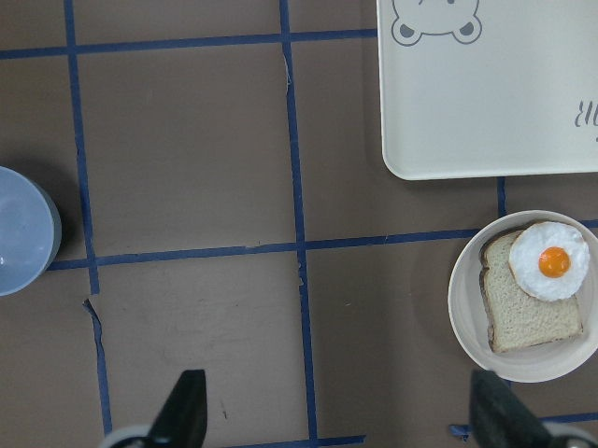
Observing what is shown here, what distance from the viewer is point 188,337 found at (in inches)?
19.93

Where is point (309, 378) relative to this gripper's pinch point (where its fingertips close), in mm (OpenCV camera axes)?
(-3, 124, 354)

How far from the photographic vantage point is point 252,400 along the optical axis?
51.3 cm

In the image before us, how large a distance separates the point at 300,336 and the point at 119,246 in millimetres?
234

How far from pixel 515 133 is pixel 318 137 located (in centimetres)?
23.1

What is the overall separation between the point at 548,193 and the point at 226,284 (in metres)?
0.395

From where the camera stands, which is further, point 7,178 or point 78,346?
point 78,346

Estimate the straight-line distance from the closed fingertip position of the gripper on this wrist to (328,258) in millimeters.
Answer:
348

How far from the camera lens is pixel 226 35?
19.27 inches

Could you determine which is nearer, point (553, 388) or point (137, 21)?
point (137, 21)

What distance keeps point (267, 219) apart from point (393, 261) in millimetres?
156

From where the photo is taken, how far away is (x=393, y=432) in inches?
20.57

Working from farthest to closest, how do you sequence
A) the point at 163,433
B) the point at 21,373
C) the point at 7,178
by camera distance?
1. the point at 21,373
2. the point at 7,178
3. the point at 163,433

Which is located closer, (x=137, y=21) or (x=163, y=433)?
(x=163, y=433)

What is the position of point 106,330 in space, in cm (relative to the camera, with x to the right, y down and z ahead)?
(-22.6, 12.2, 50.2)

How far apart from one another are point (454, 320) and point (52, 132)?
50.2 centimetres

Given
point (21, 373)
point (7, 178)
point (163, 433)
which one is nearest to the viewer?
point (163, 433)

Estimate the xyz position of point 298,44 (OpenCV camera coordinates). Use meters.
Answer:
(-0.003, -0.207, 0.493)

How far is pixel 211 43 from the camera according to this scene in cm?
48.9

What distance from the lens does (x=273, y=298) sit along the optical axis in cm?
50.8

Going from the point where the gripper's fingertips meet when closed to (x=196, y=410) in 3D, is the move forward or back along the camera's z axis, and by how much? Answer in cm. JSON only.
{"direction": "back", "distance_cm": 2.7}

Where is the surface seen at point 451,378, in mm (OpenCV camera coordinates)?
(181, 184, 521)

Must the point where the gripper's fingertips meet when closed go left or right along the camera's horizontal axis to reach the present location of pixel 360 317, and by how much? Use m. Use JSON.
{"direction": "right", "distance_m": 0.057}

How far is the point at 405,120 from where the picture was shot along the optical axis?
1.643ft

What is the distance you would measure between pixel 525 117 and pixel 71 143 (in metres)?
0.523

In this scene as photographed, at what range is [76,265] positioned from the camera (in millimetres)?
497

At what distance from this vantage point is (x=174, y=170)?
1.625 ft
